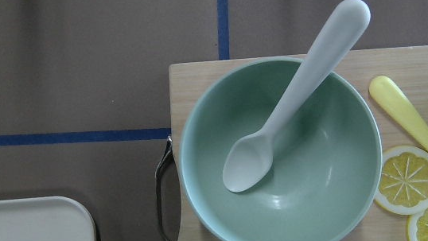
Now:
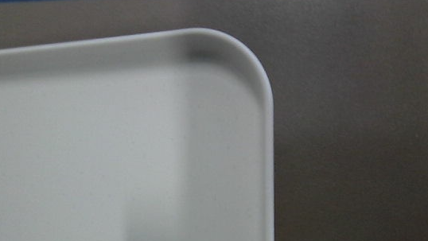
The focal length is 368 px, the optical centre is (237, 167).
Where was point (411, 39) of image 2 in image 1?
[134, 170]
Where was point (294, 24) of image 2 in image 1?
[71, 162]
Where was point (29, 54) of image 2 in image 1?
out of view
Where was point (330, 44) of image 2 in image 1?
[90, 173]
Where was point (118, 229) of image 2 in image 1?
out of view
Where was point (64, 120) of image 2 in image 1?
out of view
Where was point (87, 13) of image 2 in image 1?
out of view
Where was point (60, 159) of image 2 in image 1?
out of view
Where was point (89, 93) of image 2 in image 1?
out of view
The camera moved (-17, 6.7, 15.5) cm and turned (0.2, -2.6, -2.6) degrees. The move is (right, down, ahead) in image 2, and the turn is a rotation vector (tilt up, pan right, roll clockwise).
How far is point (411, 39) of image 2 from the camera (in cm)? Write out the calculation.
In image 1: (134, 170)
Lens distortion: small
With the camera's turn undone = (134, 170) rotated by (-0.2, 2.6, 2.6) degrees = (152, 167)
Shift in x = 152 - 411 = -259 px
Pixels from centre = 152 - 237 = -85 px
Depth = (focal length × move right - pixels from centre × move ahead) / shift = (368 × (-17) - (-85) × 15.5) / (-259) = (-6256 - (-1317.5)) / (-259) = -4938.5 / (-259) = 19.1 cm
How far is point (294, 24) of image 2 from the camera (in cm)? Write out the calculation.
In image 1: (71, 162)
Lens distortion: small
With the camera's turn undone = (71, 162) rotated by (-0.2, 2.6, 2.6) degrees = (91, 156)
Shift in x = 91 - 294 = -203 px
Pixels from centre = 91 - 237 = -146 px
Depth = (focal length × move right - pixels from centre × move ahead) / shift = (368 × (-17) - (-146) × 15.5) / (-203) = (-6256 - (-2263)) / (-203) = -3993 / (-203) = 19.7 cm
